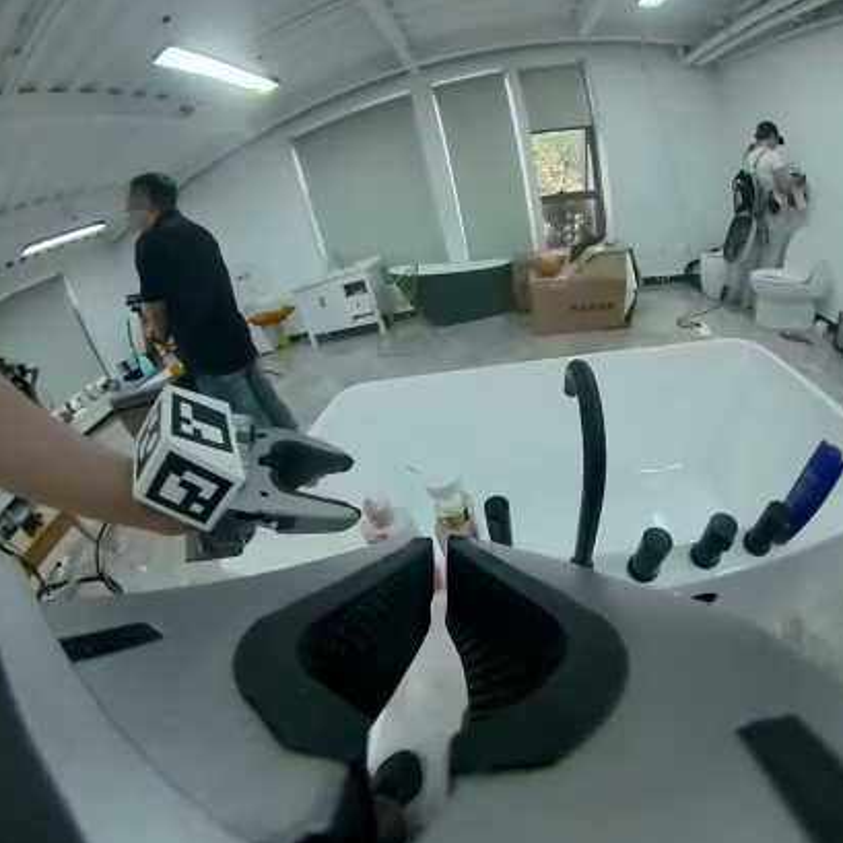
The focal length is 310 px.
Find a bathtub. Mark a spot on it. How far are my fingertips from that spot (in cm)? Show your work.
Where the fingertips would meet: at (425, 526), depth ≈ 10.7 cm
Bathtub: at (458, 293), depth ≈ 302.8 cm
Ahead = object depth - fingertip depth = 302.8 - 10.7 = 292.1 cm
Right of the fingertips ≈ 14.4 cm
Down from the fingertips ≈ -91.5 cm
Total distance = √(ahead² + right² + down²) = √(292.1² + 14.4² + (-91.5)²) = 306.4 cm
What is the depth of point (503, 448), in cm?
103.2
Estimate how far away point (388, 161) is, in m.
3.037
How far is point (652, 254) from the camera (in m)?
3.108
